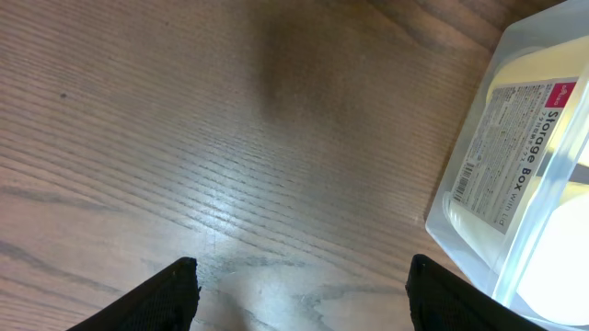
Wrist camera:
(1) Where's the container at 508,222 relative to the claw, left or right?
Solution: From what I can see, right.
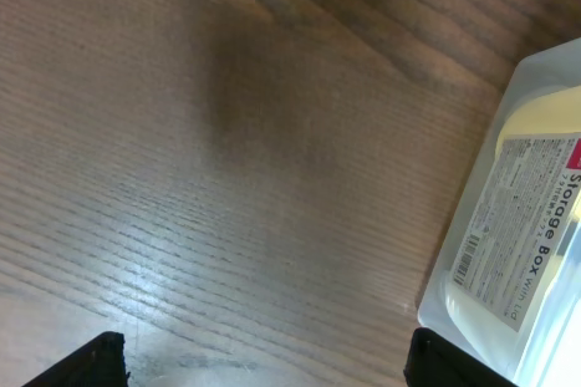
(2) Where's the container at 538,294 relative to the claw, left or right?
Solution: From what I can see, right.
